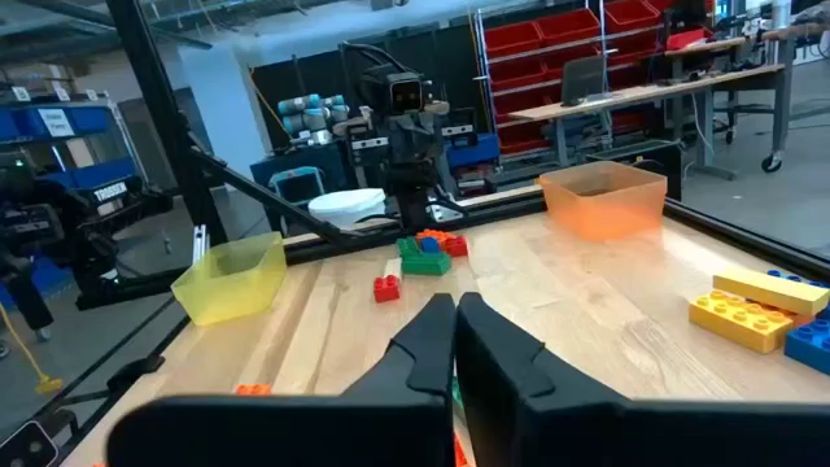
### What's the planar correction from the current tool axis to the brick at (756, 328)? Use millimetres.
Shift 258 millimetres right and 127 millimetres down.

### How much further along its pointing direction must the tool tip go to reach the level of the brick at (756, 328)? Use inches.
7.3 inches forward.

